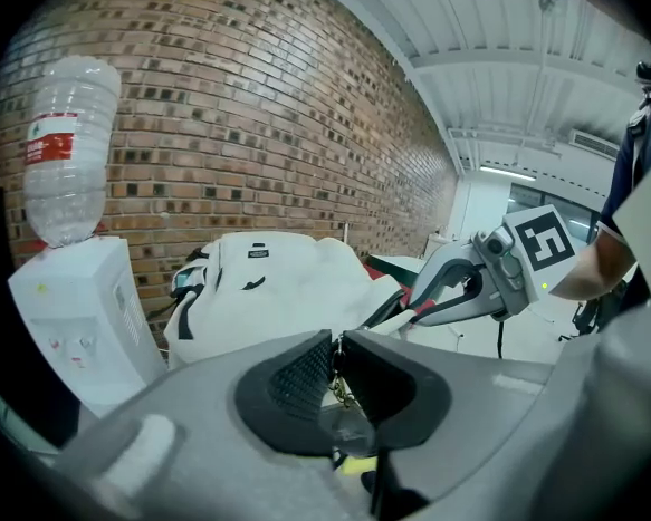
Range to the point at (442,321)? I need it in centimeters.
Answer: Roughly 14.8 cm.
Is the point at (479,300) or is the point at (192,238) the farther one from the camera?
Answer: The point at (192,238).
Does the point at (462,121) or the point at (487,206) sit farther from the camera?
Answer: The point at (487,206).
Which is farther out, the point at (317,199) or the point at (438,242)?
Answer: The point at (438,242).
